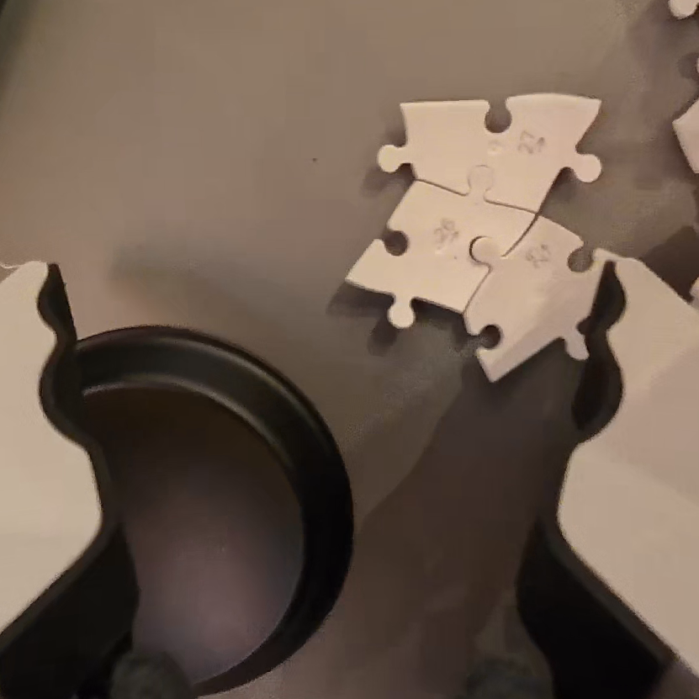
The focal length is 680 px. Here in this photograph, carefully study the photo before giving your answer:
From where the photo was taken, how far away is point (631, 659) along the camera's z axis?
0.214 feet

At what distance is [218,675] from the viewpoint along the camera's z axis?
0.548 feet

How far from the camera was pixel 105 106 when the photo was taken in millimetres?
146

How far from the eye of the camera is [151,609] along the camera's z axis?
0.154 meters

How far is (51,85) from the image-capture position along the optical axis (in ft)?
0.474

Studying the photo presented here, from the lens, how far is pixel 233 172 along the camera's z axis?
14.8cm

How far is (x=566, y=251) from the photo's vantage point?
0.149m
